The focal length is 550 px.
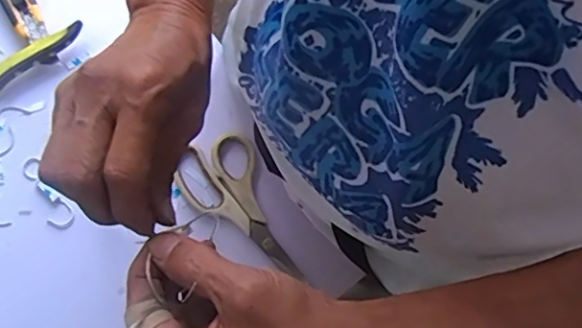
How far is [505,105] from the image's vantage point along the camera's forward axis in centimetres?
26.5

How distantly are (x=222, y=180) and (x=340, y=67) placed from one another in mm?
236

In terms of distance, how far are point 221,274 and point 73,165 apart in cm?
8.9

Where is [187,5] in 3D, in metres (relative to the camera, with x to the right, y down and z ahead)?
(-0.061, -0.094, 0.320)

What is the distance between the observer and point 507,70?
254mm

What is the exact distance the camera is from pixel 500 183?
28.9 cm

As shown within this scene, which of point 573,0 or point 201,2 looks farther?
point 201,2

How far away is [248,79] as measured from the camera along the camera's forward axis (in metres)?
0.38

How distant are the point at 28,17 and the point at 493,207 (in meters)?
0.45

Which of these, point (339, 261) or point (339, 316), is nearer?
point (339, 316)

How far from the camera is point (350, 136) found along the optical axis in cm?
31.1

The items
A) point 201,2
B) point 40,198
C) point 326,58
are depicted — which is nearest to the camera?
point 326,58

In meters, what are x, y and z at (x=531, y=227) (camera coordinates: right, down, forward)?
(0.133, 0.035, 0.304)

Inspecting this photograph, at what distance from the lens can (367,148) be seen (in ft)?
1.01

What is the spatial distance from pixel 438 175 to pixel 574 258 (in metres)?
0.10

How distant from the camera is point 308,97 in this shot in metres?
0.31

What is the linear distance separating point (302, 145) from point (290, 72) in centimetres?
5.2

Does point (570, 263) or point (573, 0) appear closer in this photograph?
point (573, 0)

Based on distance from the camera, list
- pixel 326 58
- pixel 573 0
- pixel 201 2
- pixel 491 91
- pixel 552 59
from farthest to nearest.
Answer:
pixel 201 2
pixel 326 58
pixel 491 91
pixel 552 59
pixel 573 0

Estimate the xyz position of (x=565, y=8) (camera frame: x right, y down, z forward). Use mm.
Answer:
(105, -60, 208)

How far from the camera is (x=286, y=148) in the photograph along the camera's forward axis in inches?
14.09

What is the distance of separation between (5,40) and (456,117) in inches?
18.00

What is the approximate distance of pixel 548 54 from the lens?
0.23 m
